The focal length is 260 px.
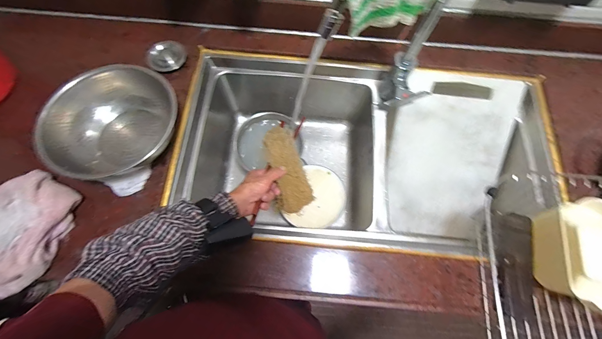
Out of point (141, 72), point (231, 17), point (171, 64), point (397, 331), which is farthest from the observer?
point (397, 331)

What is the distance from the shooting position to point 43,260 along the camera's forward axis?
1.491ft

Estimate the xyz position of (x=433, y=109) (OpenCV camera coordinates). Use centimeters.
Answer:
(31.7, -14.3, 62.0)

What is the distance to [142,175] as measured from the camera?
1.704 feet

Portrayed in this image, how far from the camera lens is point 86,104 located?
535mm

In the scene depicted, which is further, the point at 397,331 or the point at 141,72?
the point at 397,331

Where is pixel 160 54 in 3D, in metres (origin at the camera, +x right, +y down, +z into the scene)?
(-0.329, -0.270, 0.608)

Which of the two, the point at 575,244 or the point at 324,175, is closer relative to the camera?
the point at 575,244

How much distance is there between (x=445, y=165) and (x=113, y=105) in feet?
2.612

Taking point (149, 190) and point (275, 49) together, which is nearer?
point (149, 190)

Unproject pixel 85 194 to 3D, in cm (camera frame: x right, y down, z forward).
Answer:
(-42.6, 4.9, 51.2)

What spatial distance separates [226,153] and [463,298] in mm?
680

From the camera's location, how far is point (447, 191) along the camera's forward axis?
68.5cm

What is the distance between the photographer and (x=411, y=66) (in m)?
0.534

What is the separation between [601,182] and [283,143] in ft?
1.765

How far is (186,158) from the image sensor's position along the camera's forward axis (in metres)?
0.566

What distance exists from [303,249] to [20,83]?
763 millimetres

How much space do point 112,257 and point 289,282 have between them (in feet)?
0.896

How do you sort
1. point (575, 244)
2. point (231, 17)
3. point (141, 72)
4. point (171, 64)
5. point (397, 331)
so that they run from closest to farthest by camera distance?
point (575, 244), point (141, 72), point (171, 64), point (231, 17), point (397, 331)

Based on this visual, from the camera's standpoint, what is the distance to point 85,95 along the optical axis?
0.531 m

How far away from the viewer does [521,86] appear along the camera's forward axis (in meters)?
0.616

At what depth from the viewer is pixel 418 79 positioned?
1.978 ft

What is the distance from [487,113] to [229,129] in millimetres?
686
